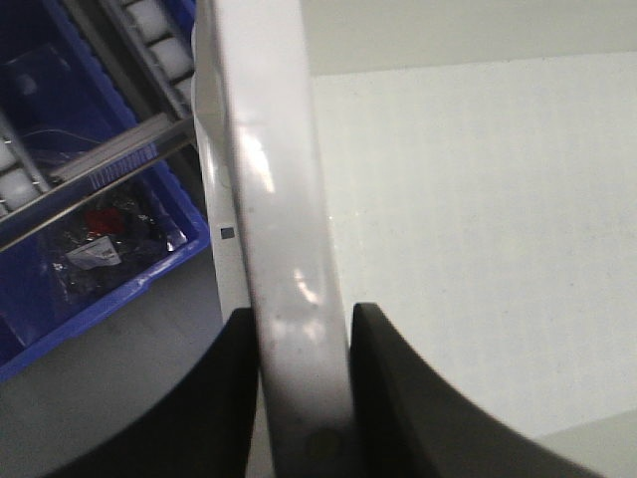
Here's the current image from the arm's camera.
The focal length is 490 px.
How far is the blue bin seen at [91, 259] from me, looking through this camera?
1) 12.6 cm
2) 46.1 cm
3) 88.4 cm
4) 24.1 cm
3) 88.4 cm
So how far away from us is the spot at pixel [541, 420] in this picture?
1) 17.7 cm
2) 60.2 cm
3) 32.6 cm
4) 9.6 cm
3) 32.6 cm
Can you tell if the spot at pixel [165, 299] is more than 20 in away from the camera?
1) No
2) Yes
2) Yes
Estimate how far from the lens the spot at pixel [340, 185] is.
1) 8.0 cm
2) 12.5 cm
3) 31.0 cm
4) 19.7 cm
3) 31.0 cm
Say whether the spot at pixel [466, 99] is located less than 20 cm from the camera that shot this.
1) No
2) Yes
1) No
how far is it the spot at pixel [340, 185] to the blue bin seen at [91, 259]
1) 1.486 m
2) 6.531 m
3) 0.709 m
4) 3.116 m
3) 0.709 m
